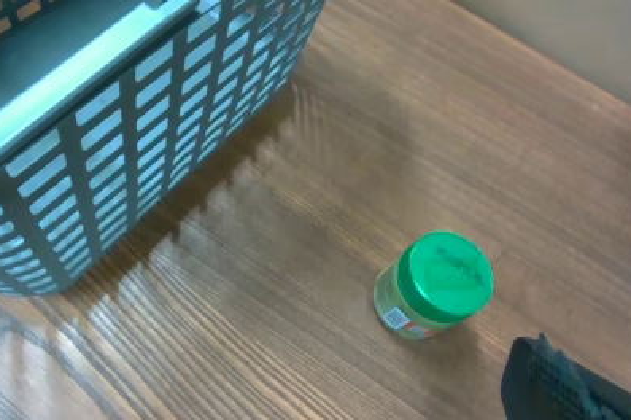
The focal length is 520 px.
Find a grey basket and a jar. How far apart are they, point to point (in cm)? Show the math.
Grey basket: pixel (11, 51), depth ≈ 50.5 cm
Jar: pixel (434, 287), depth ≈ 37.4 cm
Offset across the image ≈ 42.1 cm
Depth offset = 50.5 − 37.4 = 13.1 cm
Distance = √(offset across the image² + depth offset²) = √(42.1² + 13.1²) = 44.1 cm
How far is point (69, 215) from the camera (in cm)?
29.4
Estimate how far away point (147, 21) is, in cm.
20.0
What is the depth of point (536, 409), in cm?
8.4
